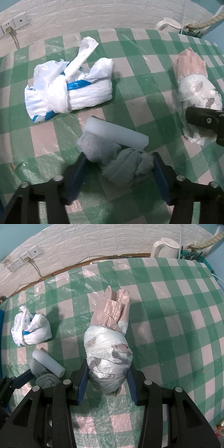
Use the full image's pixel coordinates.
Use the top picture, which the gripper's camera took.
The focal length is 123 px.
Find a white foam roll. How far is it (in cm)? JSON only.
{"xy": [118, 133], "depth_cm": 12.3}
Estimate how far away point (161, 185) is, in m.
0.08
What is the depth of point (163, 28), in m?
0.49
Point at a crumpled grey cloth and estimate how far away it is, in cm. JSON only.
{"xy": [120, 159], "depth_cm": 10.5}
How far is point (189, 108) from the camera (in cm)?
11.5
